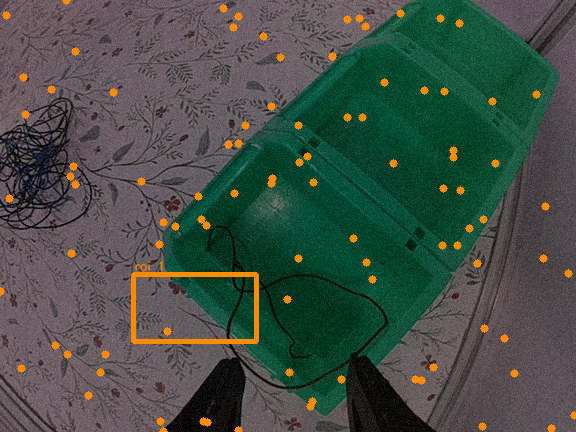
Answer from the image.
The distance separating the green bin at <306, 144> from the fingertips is 14.0 centimeters.
